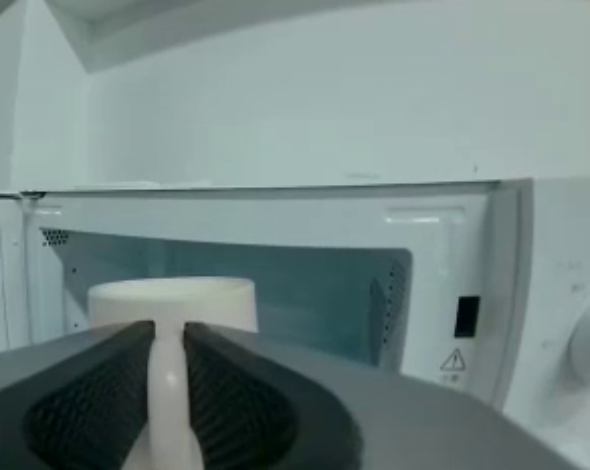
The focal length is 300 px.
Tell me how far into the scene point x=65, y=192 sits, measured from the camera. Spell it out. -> one hundred ninety-one millimetres
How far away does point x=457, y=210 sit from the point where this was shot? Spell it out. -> one hundred sixty millimetres
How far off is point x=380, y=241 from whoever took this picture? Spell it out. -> one hundred sixty-nine millimetres
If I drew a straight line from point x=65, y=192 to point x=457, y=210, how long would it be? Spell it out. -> two hundred sixty-two millimetres
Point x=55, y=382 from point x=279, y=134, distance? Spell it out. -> five hundred two millimetres
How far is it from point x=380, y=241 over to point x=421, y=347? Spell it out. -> sixty-seven millimetres
